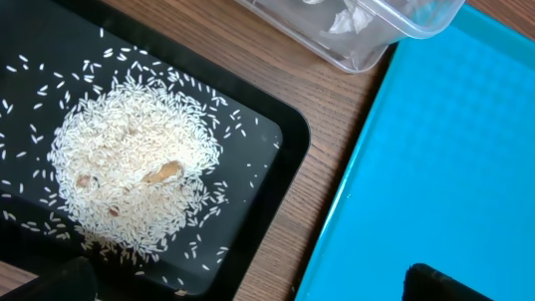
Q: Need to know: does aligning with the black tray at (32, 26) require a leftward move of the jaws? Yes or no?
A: yes
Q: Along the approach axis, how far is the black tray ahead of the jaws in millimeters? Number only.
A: 190
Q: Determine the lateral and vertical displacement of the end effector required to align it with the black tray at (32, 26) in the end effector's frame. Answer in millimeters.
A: 164 left, then 57 up
